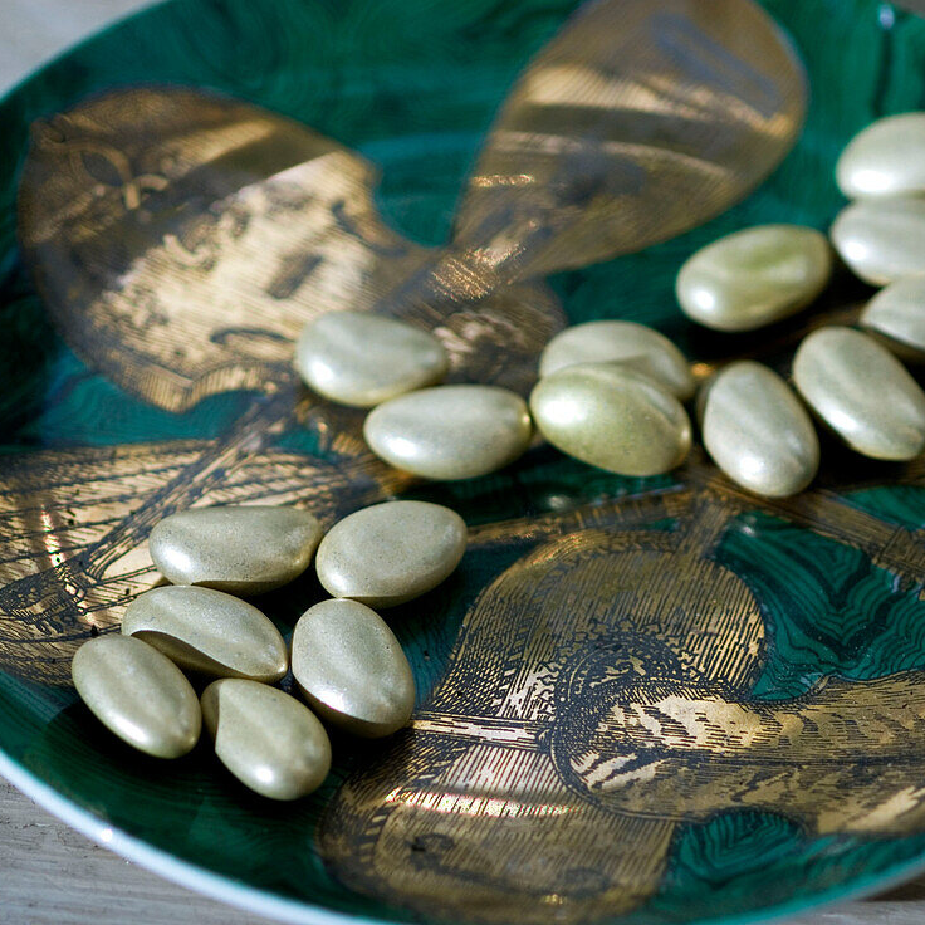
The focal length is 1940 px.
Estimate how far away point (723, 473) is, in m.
0.335
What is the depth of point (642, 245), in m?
0.371
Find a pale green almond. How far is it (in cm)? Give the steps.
Pixel: (235, 547)
Endpoints: (148, 551), (319, 541)
Span in the image = sqrt((319 - 148)^2 + (551 - 541)^2) = 171 px
Actual span ≈ 2.7 cm
Distance = focal length * actual span / span in the image = 1940 * 2.7 / 171 = 30.6 cm
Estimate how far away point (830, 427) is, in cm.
33.4
